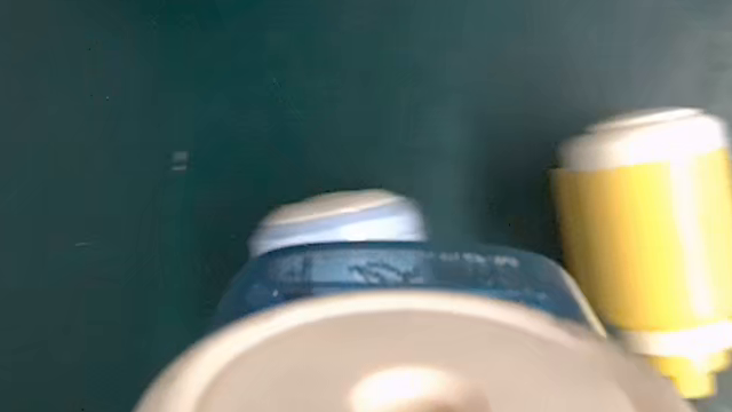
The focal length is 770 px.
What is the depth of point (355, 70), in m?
0.329
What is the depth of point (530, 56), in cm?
32.5
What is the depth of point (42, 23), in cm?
34.0
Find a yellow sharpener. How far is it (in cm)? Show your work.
Location: (646, 172)
Edge pixels: (626, 115), (696, 397)
Size in pixels = √((696 − 626)² + (397 − 115)²) = 291 px
Real size ≈ 8.8 cm
Depth = focal length × real size / size in pixels = 770 × 8.8 / 291 = 23.3 cm
